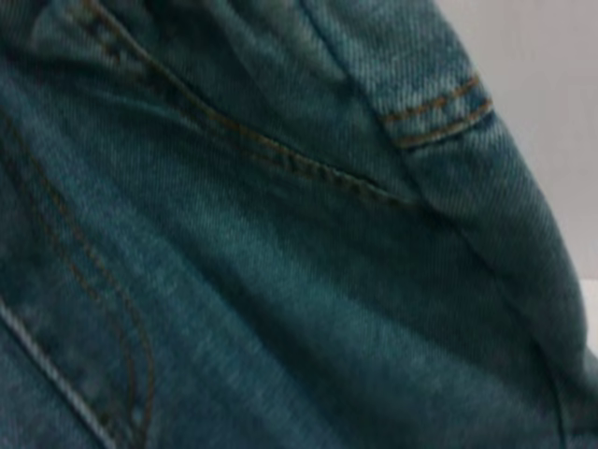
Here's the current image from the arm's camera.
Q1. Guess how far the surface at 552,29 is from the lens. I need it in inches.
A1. 11.1 inches

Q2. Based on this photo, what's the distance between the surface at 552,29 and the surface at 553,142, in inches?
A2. 2.5 inches

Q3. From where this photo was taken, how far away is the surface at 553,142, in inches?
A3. 12.5 inches

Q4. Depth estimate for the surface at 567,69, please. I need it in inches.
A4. 11.4 inches

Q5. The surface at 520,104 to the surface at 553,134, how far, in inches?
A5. 1.0 inches

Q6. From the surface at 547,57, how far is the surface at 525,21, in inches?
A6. 0.8 inches

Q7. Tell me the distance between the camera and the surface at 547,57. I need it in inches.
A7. 11.5 inches

